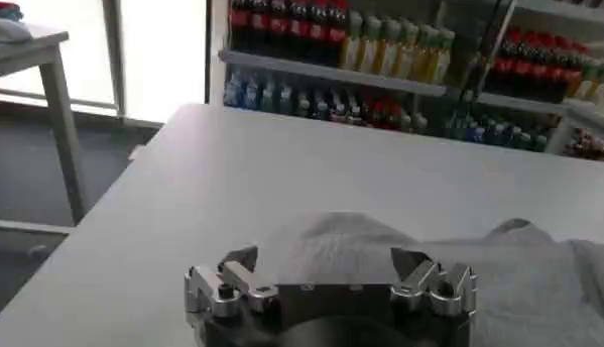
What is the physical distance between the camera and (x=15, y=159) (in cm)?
164.3

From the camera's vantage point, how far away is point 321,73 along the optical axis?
4.158 ft

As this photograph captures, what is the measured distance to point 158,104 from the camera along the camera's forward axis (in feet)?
6.415

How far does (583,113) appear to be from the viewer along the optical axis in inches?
44.03

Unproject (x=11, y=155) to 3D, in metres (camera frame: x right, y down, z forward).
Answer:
(-1.449, -0.088, 1.662)

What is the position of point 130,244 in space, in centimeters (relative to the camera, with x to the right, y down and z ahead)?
(-14.1, 5.8, 27.4)

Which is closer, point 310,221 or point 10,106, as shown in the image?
point 310,221

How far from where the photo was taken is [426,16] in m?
1.524

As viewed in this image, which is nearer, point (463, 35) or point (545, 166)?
point (545, 166)

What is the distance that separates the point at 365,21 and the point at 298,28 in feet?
0.830

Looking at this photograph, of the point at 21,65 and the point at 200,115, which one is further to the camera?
the point at 21,65

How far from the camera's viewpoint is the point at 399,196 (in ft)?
1.340

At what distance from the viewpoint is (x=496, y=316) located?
0.260 m

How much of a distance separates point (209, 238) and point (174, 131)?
225 mm

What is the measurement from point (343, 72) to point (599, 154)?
1.227 metres

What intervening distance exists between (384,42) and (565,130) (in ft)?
2.450

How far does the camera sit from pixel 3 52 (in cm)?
67.3
